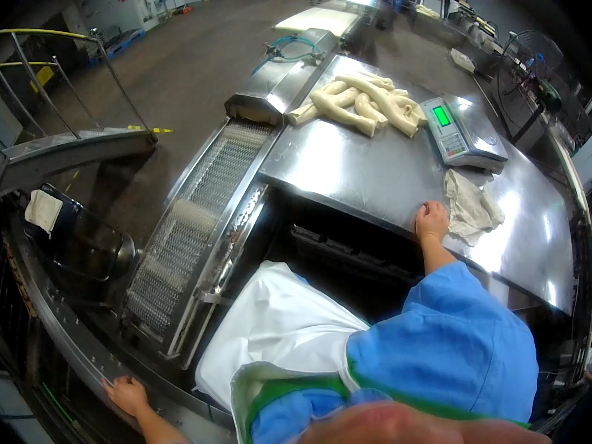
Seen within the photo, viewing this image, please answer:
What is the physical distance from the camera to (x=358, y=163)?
2.011 ft

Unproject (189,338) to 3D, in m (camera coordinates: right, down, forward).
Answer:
(-0.294, 0.327, 0.526)

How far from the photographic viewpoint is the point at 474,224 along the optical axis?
542 mm

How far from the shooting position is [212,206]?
56.1 centimetres

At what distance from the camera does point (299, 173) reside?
603 mm

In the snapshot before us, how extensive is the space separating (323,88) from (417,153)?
14.85 inches

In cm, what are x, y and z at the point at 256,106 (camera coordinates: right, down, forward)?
(-11.6, -35.1, 62.0)

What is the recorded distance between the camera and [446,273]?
0.302m

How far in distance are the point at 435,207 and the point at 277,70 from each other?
0.643 m

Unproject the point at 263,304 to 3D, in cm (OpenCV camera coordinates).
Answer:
(-8.7, 22.2, 58.3)

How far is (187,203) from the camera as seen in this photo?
57.0 centimetres

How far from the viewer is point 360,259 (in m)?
0.723

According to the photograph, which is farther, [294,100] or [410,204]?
[294,100]

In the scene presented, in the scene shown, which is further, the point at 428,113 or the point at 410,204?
the point at 428,113

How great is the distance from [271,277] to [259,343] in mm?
190

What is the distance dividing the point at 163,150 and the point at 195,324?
62.55 inches

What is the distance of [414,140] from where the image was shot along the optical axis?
0.662 meters

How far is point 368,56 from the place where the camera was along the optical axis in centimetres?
187.9

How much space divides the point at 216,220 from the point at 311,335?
35.3cm

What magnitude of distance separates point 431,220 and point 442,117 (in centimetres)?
43.7
